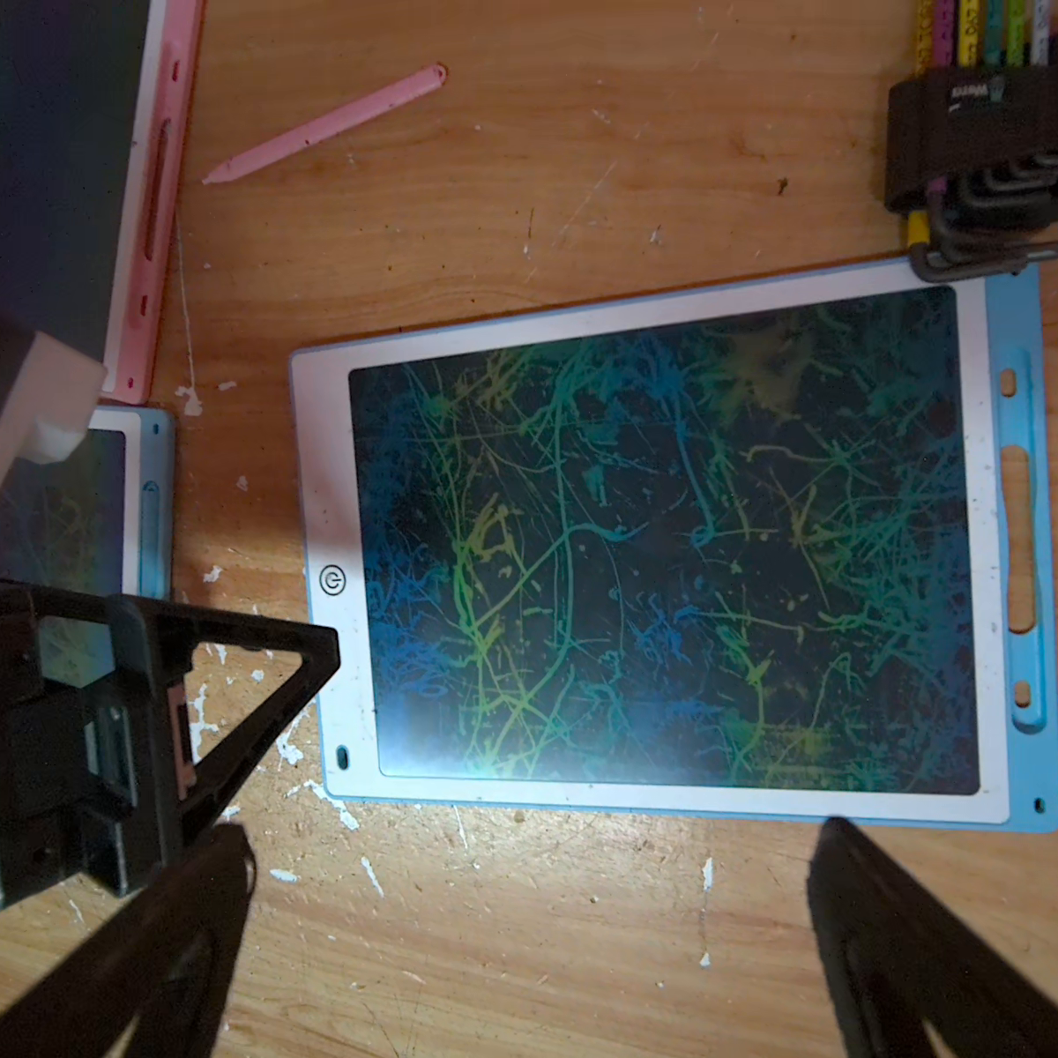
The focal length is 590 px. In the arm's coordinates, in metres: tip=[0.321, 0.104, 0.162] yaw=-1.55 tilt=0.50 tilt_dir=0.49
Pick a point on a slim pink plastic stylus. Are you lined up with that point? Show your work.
Slim pink plastic stylus: pixel (325, 124)
Going straight down, the gripper lands at: (624, 649)
Error right in the picture ≈ -0.131 m
Error up in the picture ≈ 0.207 m
Picture right, in the arm's axes = (cos(yaw), sin(yaw)) = (cos(-1.55), sin(-1.55)) = (0.021, -1.000)
Picture up, in the arm's axes = (-sin(yaw), cos(yaw)) = (1.000, 0.021)
Move = error right * picture right + error up * picture up = -0.131 * (0.021, -1.000) + 0.207 * (1.000, 0.021) = (0.204, 0.135) m
Goal = tip + move = (0.321, 0.104) + (0.204, 0.135) = (0.525, 0.239) m
Length of the move = sqrt(0.204^2 + 0.135^2) = 0.245 m
Lined up (within 0.02 m)? 0.245 >= 0.02, so no
